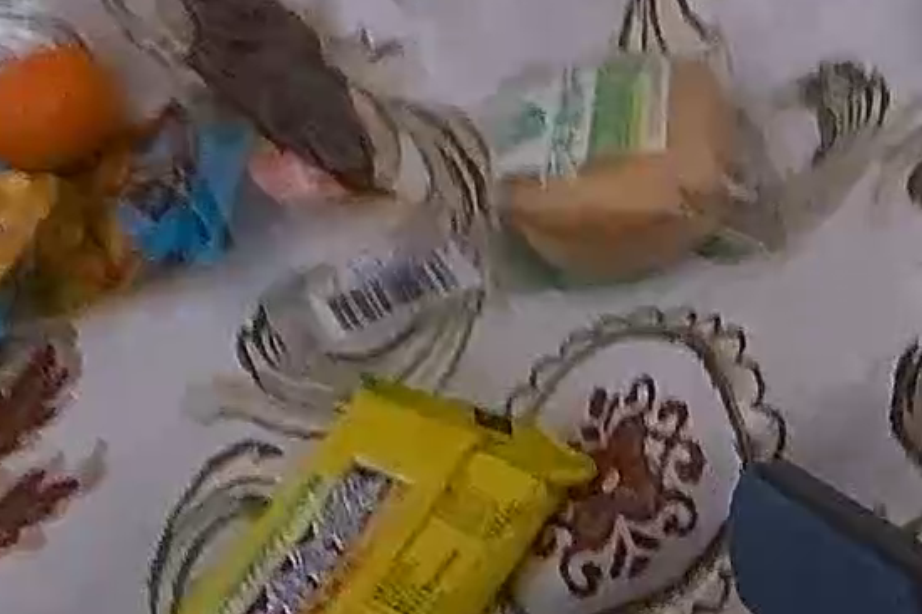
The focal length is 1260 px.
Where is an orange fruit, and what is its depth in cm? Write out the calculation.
Location: (54, 108)
Edges: (22, 57), (77, 166)
Apparent size = √((77 - 22)² + (166 - 57)²) = 122 px
Real size ≈ 3.3 cm
Distance = focal length × real size / apparent size = 1260 × 3.3 / 122 = 34.1 cm
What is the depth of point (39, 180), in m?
0.320
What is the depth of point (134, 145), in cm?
31.9
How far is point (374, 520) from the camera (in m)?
0.221
